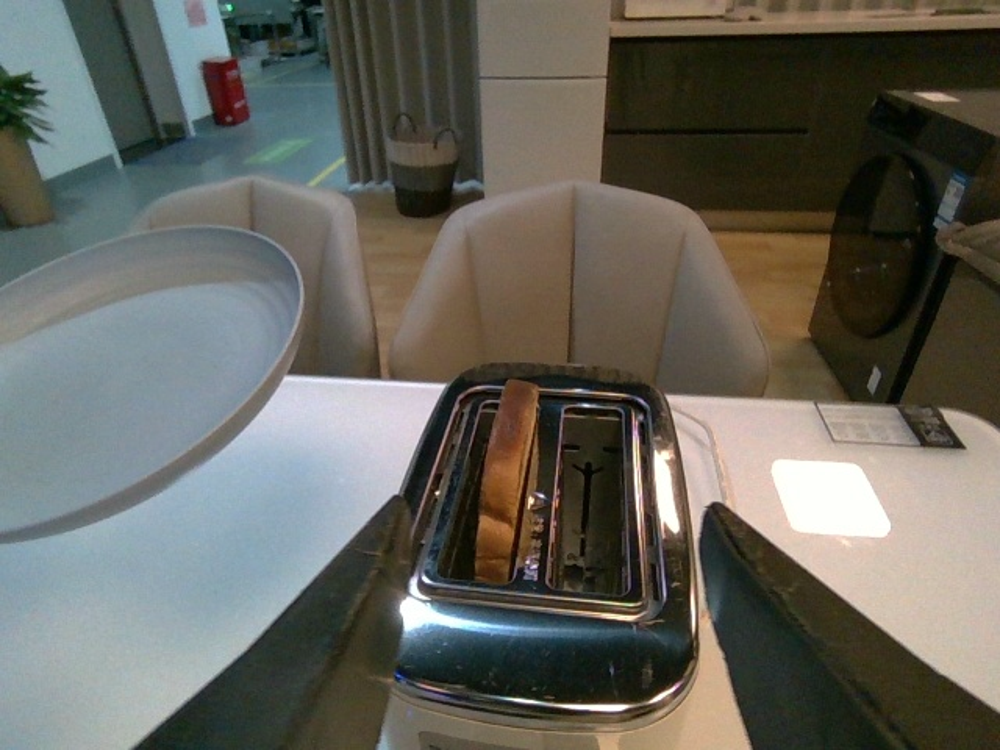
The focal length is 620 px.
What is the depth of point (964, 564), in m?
0.53
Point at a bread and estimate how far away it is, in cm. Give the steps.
Position in the image: (510, 471)
Edges: (481, 477), (526, 485)
Span in pixels = √((526 − 481)² + (485 − 477)²) = 46 px
Real span ≈ 2.3 cm
Distance from the camera = focal length × real span ÷ span in pixels = 620 × 2.3 ÷ 46 = 31.0 cm
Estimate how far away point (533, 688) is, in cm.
24.8
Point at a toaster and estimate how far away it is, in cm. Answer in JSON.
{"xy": [547, 627], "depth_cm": 26.7}
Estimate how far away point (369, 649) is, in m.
0.08
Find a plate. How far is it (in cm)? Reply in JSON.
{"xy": [125, 375], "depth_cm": 32.5}
